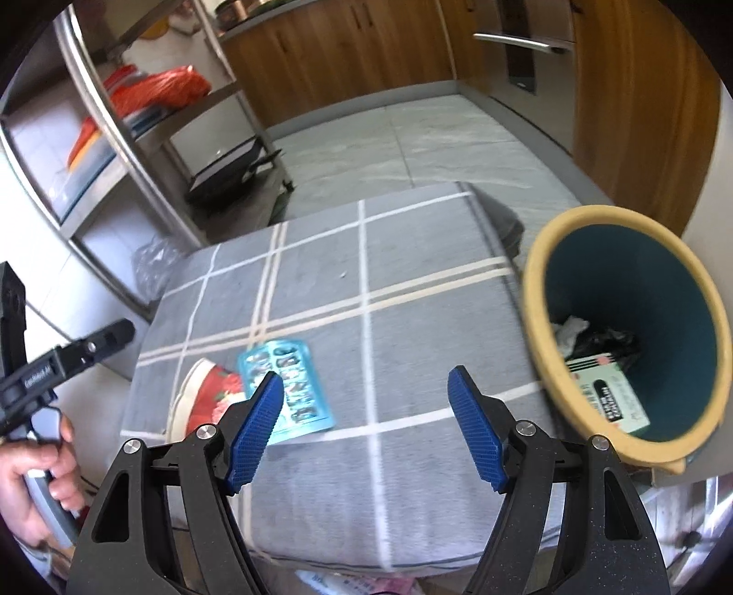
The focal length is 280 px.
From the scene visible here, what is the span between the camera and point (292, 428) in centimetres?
20.1

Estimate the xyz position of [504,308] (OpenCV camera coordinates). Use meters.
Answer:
(0.118, 0.005, 0.223)

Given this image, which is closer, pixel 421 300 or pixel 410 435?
pixel 410 435

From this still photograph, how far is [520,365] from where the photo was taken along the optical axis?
191 millimetres

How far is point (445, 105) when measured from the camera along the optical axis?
44.67 inches

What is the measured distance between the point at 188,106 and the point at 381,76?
120.5 cm

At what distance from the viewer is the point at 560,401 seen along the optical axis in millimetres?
144

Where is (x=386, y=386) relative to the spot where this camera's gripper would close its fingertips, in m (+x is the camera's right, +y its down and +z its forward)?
(0.014, 0.030, 0.088)

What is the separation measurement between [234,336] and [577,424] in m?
0.33

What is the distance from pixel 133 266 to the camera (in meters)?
0.58

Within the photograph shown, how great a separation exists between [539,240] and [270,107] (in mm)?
1660

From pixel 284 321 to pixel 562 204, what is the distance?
715 mm

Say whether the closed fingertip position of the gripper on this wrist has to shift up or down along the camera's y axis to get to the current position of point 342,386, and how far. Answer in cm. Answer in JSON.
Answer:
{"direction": "down", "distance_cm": 3.4}

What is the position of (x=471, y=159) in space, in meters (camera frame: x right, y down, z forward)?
(0.334, -0.461, 0.780)

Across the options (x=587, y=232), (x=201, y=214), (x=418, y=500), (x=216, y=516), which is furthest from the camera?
(x=201, y=214)

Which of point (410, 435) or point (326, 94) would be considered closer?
point (410, 435)

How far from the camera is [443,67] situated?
1101mm

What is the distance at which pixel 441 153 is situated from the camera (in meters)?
0.84

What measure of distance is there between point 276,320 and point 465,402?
24.1 centimetres

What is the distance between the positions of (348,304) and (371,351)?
0.06 m

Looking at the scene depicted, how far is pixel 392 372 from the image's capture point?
0.732ft

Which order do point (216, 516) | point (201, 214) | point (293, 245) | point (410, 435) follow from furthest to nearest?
point (201, 214)
point (293, 245)
point (410, 435)
point (216, 516)

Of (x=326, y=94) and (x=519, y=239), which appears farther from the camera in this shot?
(x=326, y=94)

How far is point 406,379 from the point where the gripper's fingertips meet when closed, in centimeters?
9.5

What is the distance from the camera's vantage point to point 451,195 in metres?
0.33

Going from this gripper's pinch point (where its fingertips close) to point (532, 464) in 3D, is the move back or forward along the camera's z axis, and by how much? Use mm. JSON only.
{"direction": "back", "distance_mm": 74}

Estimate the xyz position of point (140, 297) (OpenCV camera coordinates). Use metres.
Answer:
(-0.619, -0.014, 0.587)
